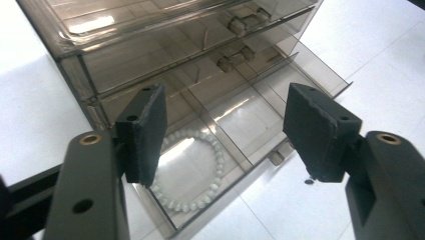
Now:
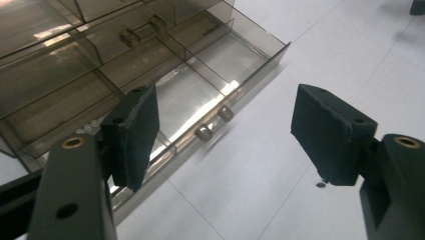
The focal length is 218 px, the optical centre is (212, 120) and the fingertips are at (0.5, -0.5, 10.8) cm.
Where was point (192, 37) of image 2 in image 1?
[262, 65]
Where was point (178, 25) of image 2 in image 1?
[257, 54]
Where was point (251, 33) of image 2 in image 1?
[309, 65]
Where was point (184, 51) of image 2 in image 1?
[254, 76]
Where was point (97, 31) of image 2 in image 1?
[205, 57]
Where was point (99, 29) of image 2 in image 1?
[207, 56]
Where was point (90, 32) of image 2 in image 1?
[200, 58]
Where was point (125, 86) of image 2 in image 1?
[208, 105]
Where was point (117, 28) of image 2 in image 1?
[218, 55]
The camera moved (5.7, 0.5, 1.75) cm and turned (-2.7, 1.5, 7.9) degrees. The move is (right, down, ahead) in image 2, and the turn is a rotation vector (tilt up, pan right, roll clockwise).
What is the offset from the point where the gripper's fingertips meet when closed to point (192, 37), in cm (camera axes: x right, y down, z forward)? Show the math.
In image 1: (262, 65)
Lens distortion: small
Without the rotation = (262, 65) rotated by (2.7, -1.5, -7.9) degrees = (248, 48)
Disparity in x = 248 - 192 = 56 px
Pixels from centre = 248 - 212 = 36 px
Depth = (focal length * move right - pixels from centre * move ahead) / disparity = (218 * 5.7 - 36 * 1.75) / 56 = (1242.6 - 63) / 56 = 1179.6 / 56 = 21.1 cm
Right of the camera = (x - centre x) * depth / focal length = (192 - 212) * 21.1 / 218 = -1.9 cm
Down from the camera = (y - centre y) * depth / focal length = (37 - 120) * 21.1 / 218 = -8.0 cm
Offset = (right, down, depth) - fingertips = (-1.9, -8.0, 21.1) - (0.5, -0.5, 10.8) = (-2.4, -7.5, 10.3) cm
Between the fingers? no
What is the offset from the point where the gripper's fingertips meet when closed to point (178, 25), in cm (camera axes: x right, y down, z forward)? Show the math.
In image 1: (257, 54)
Lens distortion: small
Without the rotation = (257, 54) rotated by (2.7, -1.5, -7.9) degrees = (241, 38)
Disparity in x = 241 - 178 = 63 px
Pixels from centre = 241 - 212 = 29 px
Depth = (focal length * move right - pixels from centre * move ahead) / disparity = (218 * 5.7 - 29 * 1.75) / 63 = (1242.6 - 50.75) / 63 = 1191.85 / 63 = 18.9 cm
Right of the camera = (x - centre x) * depth / focal length = (178 - 212) * 18.9 / 218 = -2.9 cm
Down from the camera = (y - centre y) * depth / focal length = (25 - 120) * 18.9 / 218 = -8.2 cm
Offset = (right, down, depth) - fingertips = (-2.9, -8.2, 18.9) - (0.5, -0.5, 10.8) = (-3.4, -7.7, 8.1) cm
Between the fingers? no
